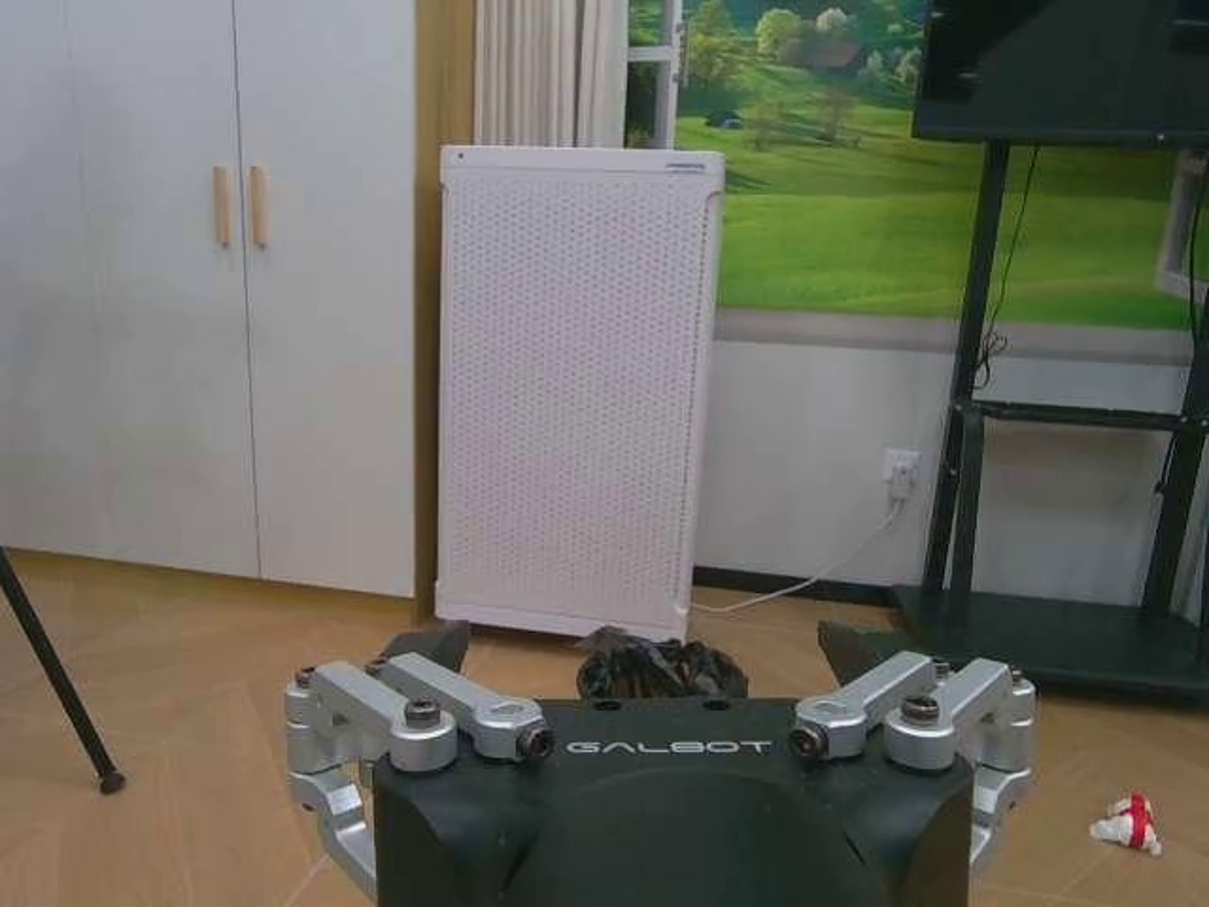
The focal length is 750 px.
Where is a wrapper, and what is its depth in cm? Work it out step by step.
Pixel: (1128, 822)
Edge pixels: (1124, 846), (1138, 793)
Span in the image = √((1138 - 1124)² + (846 - 793)²) = 55 px
Real span ≈ 8.7 cm
Distance = focal length × real span / span in the image = 750 × 8.7 / 55 = 118.6 cm
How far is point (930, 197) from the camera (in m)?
1.780
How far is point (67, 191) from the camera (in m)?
1.654
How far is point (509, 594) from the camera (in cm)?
162.6
